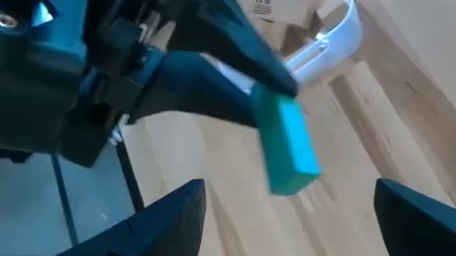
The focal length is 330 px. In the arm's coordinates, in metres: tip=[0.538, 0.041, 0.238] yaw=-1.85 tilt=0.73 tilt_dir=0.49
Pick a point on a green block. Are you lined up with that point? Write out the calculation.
Green block: at (292, 167)
Where the gripper would land if it went straight down: (405, 184)
Offset right in the image ≈ -0.020 m
Offset up in the image ≈ 0.010 m
Image right, in the arm's axes = (cos(yaw), sin(yaw)) = (cos(-1.85), sin(-1.85)) = (-0.276, -0.961)
Image up, in the arm's axes = (-sin(yaw), cos(yaw)) = (0.961, -0.276)
Move = offset right × image right + offset up × image up = -0.020 × (-0.276, -0.961) + 0.010 × (0.961, -0.276) = (0.015, 0.016) m
New position = tip + move = (0.538, 0.041) + (0.015, 0.016) = (0.553, 0.057) m
Distance to move = √(0.015² + 0.016²) = 0.022 m
Lined up (within 0.02 m)? 0.022 ≥ 0.02, so no
